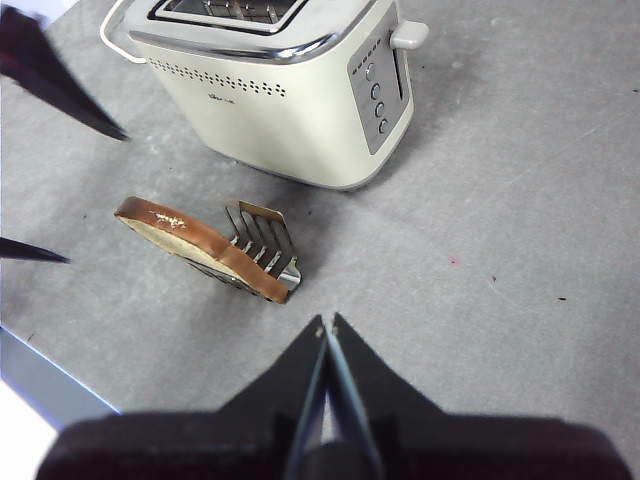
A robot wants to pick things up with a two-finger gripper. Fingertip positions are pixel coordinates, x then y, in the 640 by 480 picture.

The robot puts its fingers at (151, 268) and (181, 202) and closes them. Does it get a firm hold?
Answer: Yes

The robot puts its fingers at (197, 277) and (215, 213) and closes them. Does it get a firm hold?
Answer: Yes

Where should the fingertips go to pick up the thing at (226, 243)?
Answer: [[172, 264], [189, 212]]

